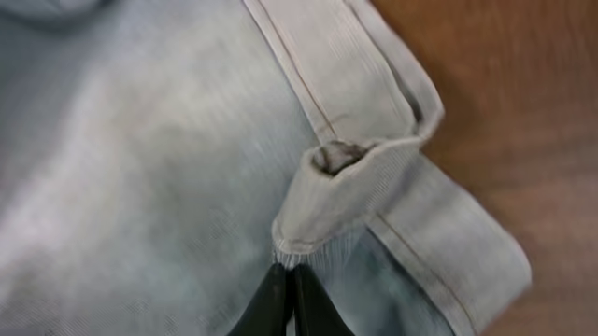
> Estimate, in the real 3D scene, the distance from the surface at x=377, y=296 to the surface at x=71, y=35. (in inches) Round it.
7
> Estimate the distance that separates the surface at x=494, y=191 and the surface at x=421, y=24. (in inches) Round it.
3
> The surface at x=494, y=191 nearer to the lens than the surface at x=26, y=315?
Yes.
> Could you work out the distance between the surface at x=26, y=315 and the surface at x=320, y=49 in inches? Round it.
7
> Camera distance of the surface at x=71, y=35 in inches? Round it.
6
> Which is closer to the camera if you compare the surface at x=377, y=296 and the surface at x=145, y=199?
surface at x=377, y=296
